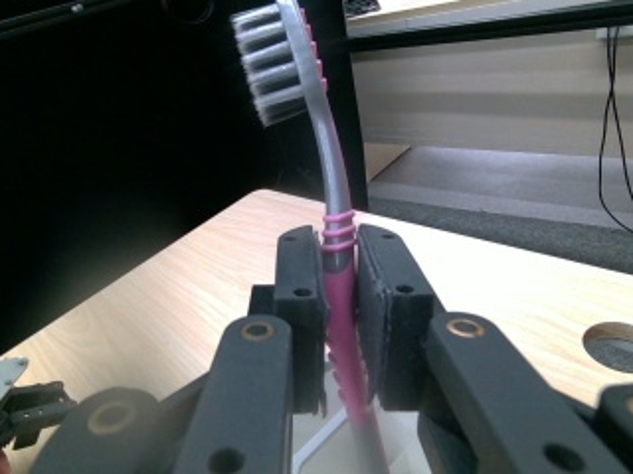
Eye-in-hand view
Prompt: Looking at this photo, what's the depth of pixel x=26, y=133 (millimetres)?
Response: 1106

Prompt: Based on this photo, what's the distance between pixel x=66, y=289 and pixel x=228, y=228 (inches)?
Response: 35.2

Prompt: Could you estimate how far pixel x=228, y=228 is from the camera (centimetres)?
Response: 65.4

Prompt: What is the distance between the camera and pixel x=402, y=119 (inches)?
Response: 67.8

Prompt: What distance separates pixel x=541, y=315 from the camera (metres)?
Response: 0.376

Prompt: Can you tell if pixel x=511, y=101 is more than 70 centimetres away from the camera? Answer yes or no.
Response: Yes

